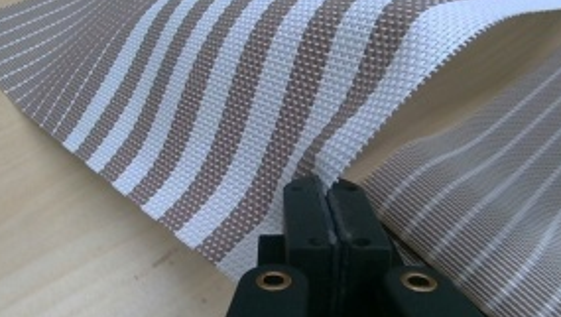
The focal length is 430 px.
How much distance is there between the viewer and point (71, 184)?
204 millimetres

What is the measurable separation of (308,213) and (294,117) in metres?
0.051

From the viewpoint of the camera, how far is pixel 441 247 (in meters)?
0.163

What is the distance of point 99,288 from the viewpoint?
17.3 cm

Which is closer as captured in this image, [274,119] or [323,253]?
[323,253]

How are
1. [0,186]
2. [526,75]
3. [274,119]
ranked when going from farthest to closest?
[526,75] → [0,186] → [274,119]

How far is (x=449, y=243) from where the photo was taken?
163mm

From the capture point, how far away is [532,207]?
196 mm

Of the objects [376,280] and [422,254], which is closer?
[376,280]

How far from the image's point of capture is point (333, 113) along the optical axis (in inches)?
4.87

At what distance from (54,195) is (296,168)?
0.133 meters

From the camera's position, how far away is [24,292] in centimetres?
17.1

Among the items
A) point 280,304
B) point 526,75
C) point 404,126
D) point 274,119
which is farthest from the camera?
point 526,75

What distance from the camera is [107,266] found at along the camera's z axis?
0.587ft

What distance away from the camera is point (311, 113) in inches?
5.11

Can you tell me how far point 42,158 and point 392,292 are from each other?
0.201 m

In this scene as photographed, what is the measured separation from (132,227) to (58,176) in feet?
0.163

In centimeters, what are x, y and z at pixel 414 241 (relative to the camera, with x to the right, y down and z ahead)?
(5.3, 3.3, 16.7)

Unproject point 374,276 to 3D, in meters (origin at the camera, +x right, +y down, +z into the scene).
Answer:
(0.017, 0.022, 0.077)

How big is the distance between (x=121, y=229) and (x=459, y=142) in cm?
17.3

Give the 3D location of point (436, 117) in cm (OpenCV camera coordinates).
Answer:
(8.7, -2.3, 24.0)

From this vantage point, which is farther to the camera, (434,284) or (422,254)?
(422,254)

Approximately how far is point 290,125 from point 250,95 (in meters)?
0.021
